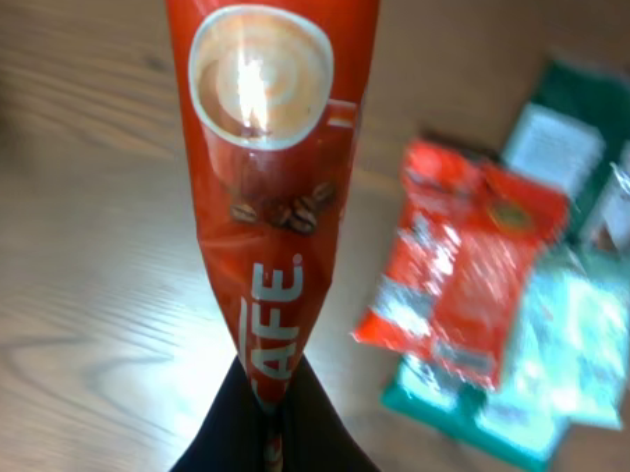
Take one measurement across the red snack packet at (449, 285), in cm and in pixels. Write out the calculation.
True size ~ 15.4 cm
Edge pixels: (423, 358), (493, 166)
Size in pixels = sqrt((493 - 423)**2 + (358 - 166)**2) = 204 px
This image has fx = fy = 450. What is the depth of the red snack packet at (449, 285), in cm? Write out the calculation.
Depth = focal length * true size / size in pixels = 450 * 15.4 / 204 = 34.0 cm
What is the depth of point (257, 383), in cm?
7.5
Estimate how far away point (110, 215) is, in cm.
40.9
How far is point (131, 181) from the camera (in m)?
0.40
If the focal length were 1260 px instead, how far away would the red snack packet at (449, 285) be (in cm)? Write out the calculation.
Depth = focal length * true size / size in pixels = 1260 * 15.4 / 204 = 95.1 cm
